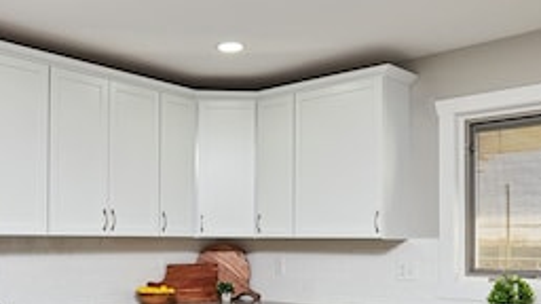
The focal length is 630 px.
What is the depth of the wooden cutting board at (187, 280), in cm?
437.1
